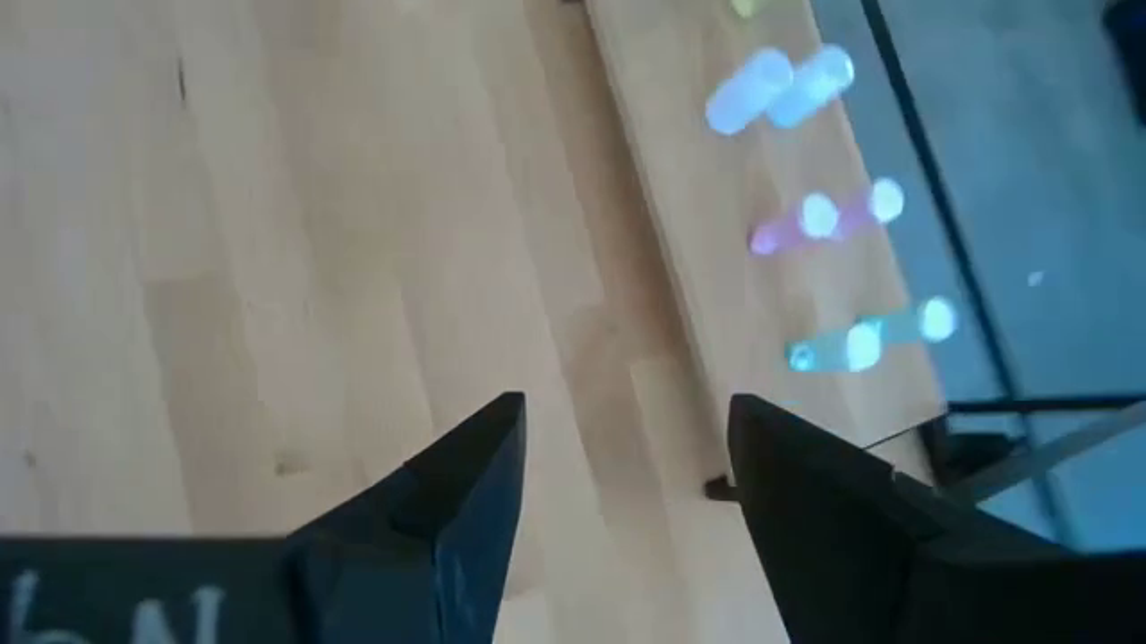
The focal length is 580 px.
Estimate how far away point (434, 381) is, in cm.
38.0
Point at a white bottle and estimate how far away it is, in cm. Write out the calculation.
Pixel: (758, 83)
Edges: (733, 75), (765, 109)
Size in the image = √((765 − 733)² + (109 − 75)²) = 47 px
Real size ≈ 3.3 cm
Distance from the camera = focal length × real size ÷ size in the image = 580 × 3.3 ÷ 47 = 40.7 cm
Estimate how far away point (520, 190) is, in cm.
42.3
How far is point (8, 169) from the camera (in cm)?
32.8
